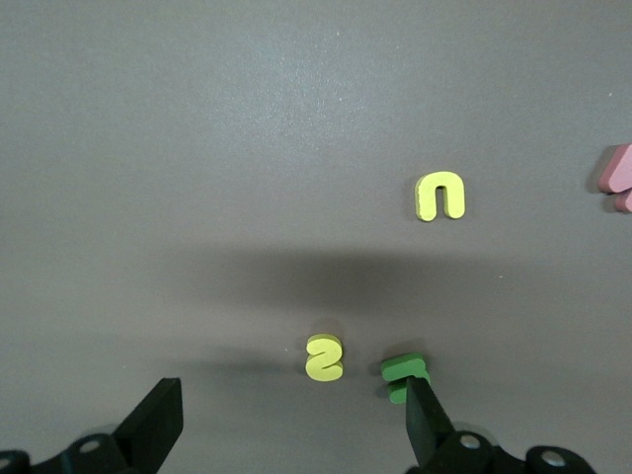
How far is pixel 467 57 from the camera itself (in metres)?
0.187

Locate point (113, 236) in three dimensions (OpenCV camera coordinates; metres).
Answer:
(-0.110, -0.003, 0.204)

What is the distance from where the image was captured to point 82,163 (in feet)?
0.651

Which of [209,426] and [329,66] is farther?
[209,426]

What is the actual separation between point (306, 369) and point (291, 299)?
38 mm

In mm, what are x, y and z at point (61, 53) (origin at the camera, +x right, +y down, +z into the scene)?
(-129, -94, 190)

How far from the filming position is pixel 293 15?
0.609ft

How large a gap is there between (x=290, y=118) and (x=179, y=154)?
61 mm

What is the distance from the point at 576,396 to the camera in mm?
214

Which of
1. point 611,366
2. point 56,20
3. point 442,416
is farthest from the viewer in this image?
point 611,366

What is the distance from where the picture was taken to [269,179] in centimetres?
19.8

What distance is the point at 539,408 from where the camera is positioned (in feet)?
0.707

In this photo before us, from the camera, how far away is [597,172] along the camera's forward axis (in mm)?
195

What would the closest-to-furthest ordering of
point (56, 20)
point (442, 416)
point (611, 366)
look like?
1. point (442, 416)
2. point (56, 20)
3. point (611, 366)

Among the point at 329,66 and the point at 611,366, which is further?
the point at 611,366

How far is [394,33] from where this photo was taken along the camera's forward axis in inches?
7.33

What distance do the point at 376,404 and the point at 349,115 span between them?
0.522 ft

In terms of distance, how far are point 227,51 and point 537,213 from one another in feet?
0.586

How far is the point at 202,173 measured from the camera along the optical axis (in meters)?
0.198

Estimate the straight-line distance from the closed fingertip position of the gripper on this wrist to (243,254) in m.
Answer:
0.075

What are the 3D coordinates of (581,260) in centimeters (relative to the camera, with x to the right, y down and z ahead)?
(14.0, 1.0, 20.2)

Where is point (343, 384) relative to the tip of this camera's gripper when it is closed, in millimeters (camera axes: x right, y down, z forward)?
(24, 18, 51)

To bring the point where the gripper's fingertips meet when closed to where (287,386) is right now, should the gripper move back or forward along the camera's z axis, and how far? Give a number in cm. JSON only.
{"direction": "forward", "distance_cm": 5.1}

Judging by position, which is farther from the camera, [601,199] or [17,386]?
[17,386]

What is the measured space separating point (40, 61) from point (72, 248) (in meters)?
0.096

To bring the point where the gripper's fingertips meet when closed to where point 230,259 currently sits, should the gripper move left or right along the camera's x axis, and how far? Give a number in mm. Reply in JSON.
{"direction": "left", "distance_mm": 37}

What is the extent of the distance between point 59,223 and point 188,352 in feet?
0.320
